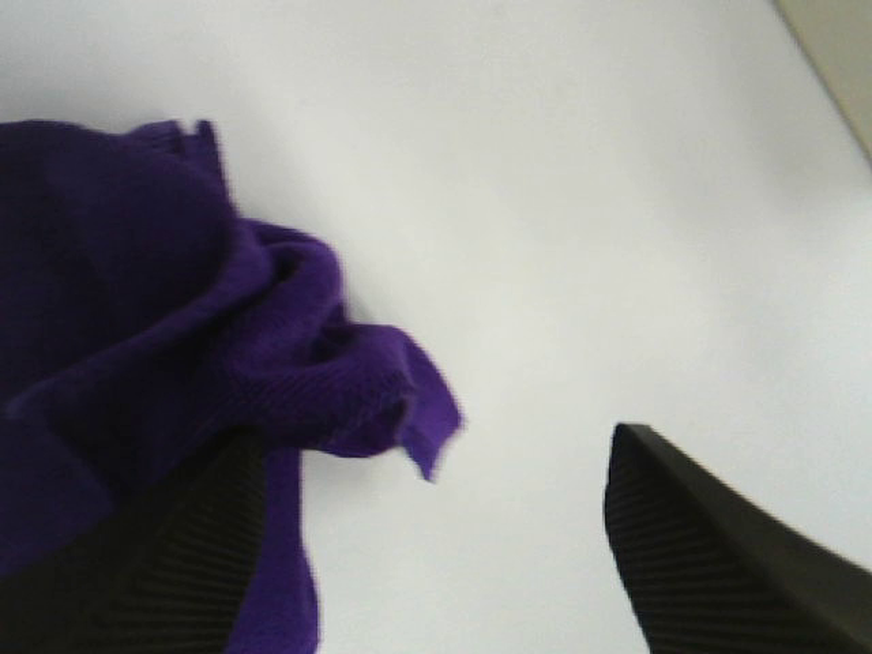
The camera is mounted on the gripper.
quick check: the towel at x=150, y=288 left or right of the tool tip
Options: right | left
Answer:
left
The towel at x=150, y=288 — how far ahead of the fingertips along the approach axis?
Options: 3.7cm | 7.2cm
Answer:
3.7cm
